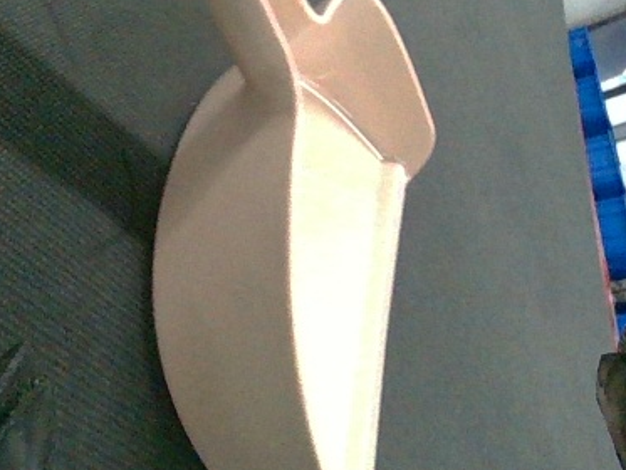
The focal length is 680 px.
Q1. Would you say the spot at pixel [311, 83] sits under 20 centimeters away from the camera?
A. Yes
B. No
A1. B

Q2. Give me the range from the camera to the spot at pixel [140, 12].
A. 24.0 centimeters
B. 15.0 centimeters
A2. A

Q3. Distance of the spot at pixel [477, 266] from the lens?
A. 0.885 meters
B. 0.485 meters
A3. B

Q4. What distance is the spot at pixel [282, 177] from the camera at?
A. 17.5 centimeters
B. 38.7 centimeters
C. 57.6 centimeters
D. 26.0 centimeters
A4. A

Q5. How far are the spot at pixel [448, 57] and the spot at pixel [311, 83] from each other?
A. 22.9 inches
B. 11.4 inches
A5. B

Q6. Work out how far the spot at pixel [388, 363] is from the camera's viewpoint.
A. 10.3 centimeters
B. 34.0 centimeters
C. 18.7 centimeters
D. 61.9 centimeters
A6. B

